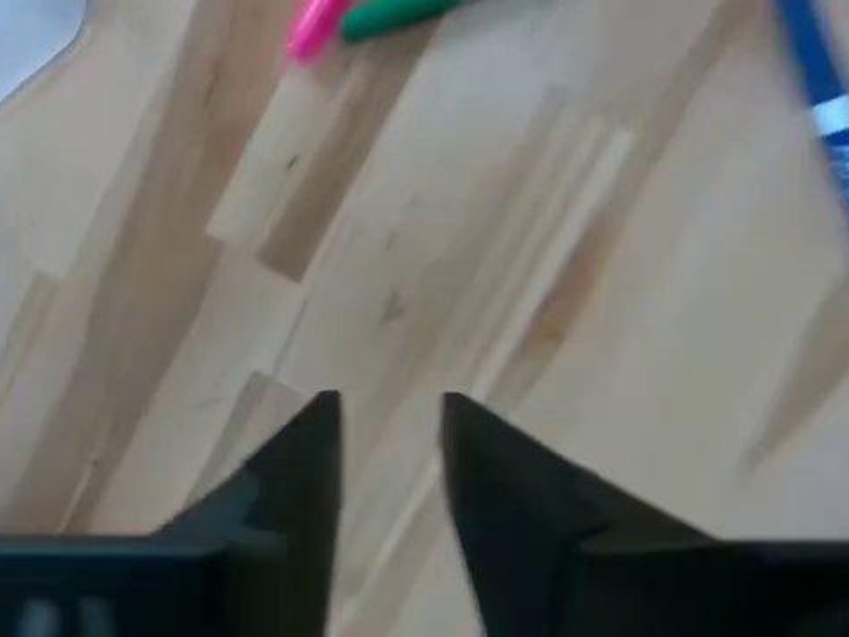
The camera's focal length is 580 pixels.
If a divider were set up midway between the blue marker at pixel (835, 107) and the pink marker at pixel (301, 50), which compartment would the pink marker at pixel (301, 50) end up in, from the camera's view: right or left?
=> left
To line the blue marker at pixel (835, 107) up vertically with the pink marker at pixel (301, 50) in the picture, must the blue marker at pixel (835, 107) slide to the left?
=> yes
